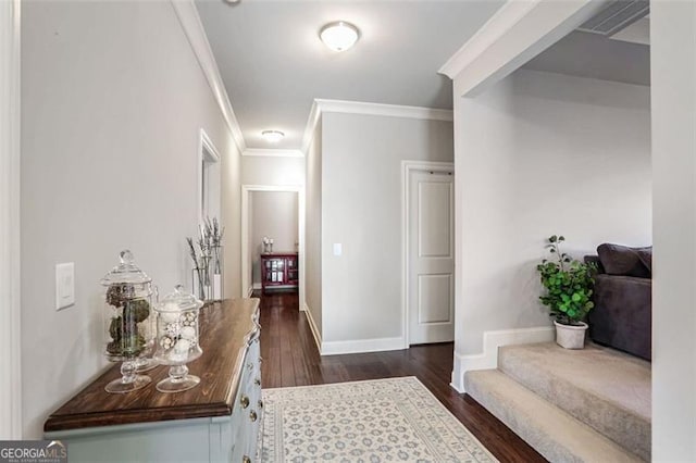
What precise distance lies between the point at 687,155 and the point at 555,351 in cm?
196

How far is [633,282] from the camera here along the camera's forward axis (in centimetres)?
252

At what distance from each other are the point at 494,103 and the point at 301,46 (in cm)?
163

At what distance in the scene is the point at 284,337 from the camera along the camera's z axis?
13.9ft

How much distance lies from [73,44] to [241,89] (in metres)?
2.49

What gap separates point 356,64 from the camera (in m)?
2.88

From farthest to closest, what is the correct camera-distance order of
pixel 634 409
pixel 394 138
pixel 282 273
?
pixel 282 273 > pixel 394 138 > pixel 634 409

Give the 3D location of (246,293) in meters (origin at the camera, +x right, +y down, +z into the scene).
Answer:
(-1.82, 1.12, 6.15)

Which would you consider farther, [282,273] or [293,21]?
[282,273]

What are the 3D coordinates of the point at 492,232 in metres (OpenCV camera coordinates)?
(1.20, 0.00, 2.85)

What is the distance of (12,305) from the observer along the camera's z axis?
756 mm

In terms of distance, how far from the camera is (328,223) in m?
3.72

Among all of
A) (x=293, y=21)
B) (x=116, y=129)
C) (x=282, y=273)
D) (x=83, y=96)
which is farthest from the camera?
(x=282, y=273)

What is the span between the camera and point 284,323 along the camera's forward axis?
4930 mm

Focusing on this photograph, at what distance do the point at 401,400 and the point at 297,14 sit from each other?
281cm

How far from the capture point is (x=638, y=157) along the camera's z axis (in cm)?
319

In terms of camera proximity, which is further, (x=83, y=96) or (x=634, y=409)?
(x=634, y=409)

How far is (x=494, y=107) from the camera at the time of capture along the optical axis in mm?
2871

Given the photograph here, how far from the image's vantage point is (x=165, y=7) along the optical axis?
184 cm

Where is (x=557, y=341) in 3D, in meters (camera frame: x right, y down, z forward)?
(1.74, 0.92, 2.85)

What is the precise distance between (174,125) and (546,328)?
10.6ft

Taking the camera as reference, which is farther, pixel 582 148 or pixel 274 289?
pixel 274 289

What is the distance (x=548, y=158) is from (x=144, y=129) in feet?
10.0
